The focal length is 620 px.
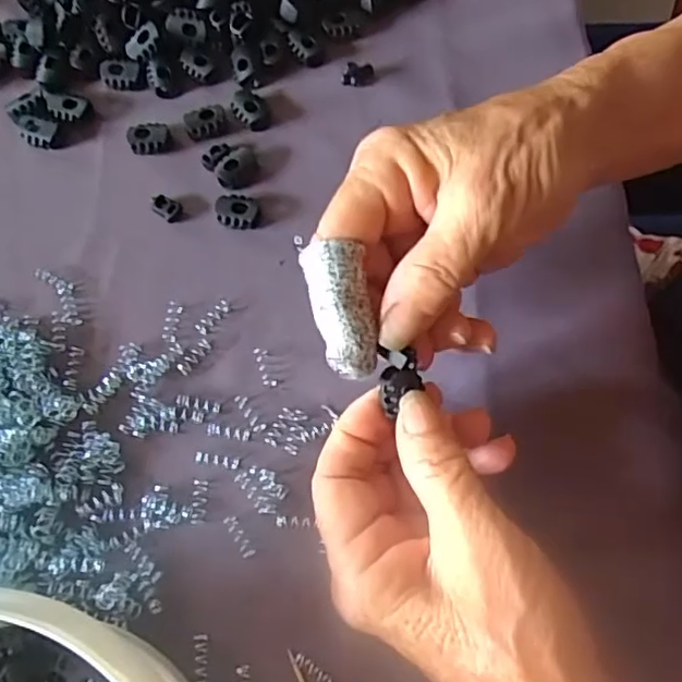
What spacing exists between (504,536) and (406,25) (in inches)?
11.21

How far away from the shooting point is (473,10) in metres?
0.352

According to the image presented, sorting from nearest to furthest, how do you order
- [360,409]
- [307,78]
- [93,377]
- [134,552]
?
1. [360,409]
2. [134,552]
3. [93,377]
4. [307,78]

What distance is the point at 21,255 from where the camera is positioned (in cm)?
30.7

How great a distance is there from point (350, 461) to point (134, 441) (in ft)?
0.337

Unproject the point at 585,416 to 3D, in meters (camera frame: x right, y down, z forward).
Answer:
(0.104, 0.032, 0.266)

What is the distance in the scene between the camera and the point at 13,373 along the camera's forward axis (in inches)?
10.72

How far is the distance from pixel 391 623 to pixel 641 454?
0.140 meters

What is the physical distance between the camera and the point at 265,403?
0.275m

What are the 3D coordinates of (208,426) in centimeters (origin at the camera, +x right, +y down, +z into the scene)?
(-5.8, 3.7, 27.2)

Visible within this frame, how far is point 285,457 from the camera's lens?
26.8 centimetres

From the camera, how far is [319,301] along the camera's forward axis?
21.5 cm

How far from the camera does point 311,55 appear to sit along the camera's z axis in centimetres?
33.4

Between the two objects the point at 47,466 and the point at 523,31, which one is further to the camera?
the point at 523,31

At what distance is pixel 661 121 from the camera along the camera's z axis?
0.817ft

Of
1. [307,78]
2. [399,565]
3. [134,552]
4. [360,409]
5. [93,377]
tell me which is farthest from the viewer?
[307,78]

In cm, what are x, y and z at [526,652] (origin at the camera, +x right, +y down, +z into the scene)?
(5.3, 8.9, 17.8)

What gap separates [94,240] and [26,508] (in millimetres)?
130

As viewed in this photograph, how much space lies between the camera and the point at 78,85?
1.095 feet

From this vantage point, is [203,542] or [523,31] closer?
[203,542]

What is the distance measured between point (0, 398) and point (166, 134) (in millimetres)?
152

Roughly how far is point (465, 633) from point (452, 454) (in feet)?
0.175

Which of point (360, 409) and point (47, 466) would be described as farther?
point (47, 466)
